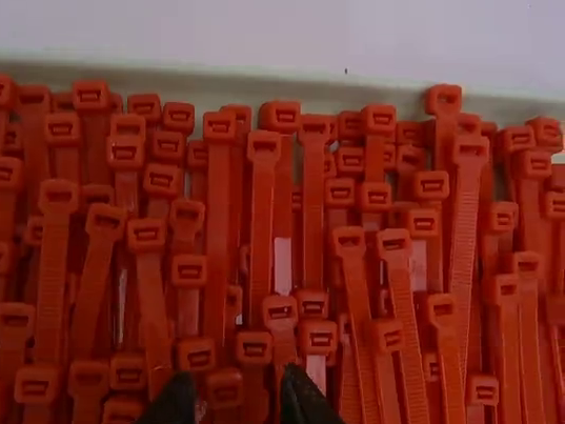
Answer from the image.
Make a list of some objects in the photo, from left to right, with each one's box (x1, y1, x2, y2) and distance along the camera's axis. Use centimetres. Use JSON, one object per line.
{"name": "red cable tie", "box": [16, 85, 52, 215], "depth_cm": 11.1}
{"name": "red cable tie", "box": [44, 112, 82, 184], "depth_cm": 10.8}
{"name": "red cable tie", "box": [69, 203, 126, 359], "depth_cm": 10.5}
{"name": "red cable tie", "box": [72, 80, 113, 184], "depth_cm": 11.0}
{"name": "red cable tie", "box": [126, 218, 173, 400], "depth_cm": 10.5}
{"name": "red cable tie", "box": [143, 163, 183, 221], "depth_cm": 11.0}
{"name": "red cable tie", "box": [202, 112, 237, 358], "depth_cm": 11.5}
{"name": "red cable tie", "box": [247, 130, 282, 328], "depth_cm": 11.4}
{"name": "red cable tie", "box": [259, 101, 301, 295], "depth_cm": 11.4}
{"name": "red cable tie", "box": [298, 115, 330, 289], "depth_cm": 11.9}
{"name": "red cable tie", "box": [425, 84, 462, 170], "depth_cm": 12.3}
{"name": "red cable tie", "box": [448, 135, 489, 384], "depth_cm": 11.7}

